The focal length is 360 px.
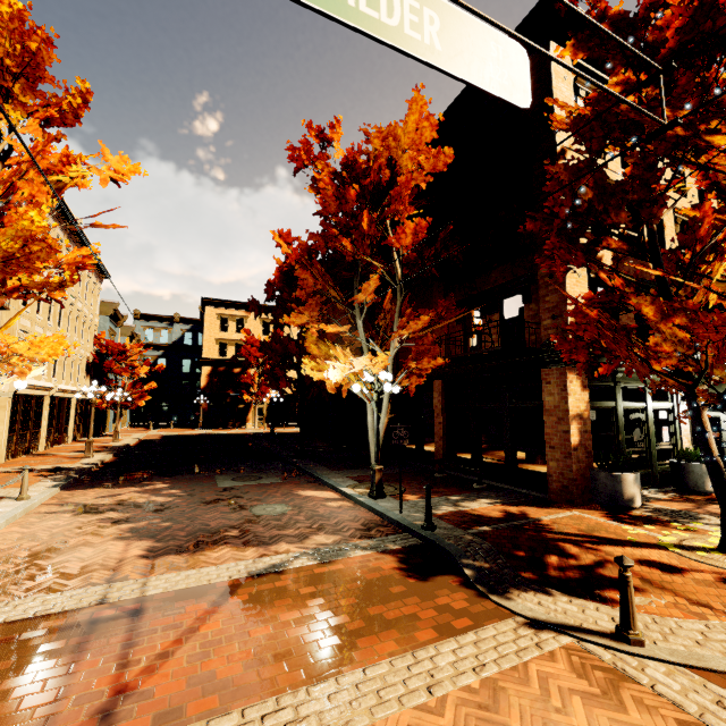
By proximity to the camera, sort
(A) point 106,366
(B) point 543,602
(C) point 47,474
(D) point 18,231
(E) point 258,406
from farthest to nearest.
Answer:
(E) point 258,406
(A) point 106,366
(C) point 47,474
(D) point 18,231
(B) point 543,602

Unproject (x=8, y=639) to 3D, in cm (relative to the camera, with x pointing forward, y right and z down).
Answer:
(406, -396, 309)

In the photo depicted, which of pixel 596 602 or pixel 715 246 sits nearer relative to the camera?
pixel 596 602

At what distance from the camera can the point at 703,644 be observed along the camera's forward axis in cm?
394

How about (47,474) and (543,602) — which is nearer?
(543,602)

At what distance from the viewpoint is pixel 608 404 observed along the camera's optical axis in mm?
10227

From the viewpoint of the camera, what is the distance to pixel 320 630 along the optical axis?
423cm

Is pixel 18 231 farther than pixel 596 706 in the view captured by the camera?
Yes

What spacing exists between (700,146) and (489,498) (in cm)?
857

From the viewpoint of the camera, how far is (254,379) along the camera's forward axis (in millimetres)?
40281

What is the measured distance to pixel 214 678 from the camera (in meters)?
3.47

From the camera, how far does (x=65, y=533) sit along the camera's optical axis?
7.45 meters

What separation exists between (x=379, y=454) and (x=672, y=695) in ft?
23.3

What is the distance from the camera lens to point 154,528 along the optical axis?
7.80 meters

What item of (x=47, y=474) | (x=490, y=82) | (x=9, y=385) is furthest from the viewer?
(x=9, y=385)

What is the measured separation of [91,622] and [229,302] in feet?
138

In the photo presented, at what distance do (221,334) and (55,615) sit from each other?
1618 inches

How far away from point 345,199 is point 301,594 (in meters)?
8.66

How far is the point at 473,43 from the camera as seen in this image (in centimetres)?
226

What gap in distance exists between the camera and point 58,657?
148 inches

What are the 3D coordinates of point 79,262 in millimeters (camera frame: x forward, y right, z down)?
(7875, -6140, -2178)

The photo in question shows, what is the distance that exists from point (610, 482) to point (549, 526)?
2464mm

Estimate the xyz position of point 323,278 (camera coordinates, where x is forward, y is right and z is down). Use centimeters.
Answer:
(1161, -125, -270)
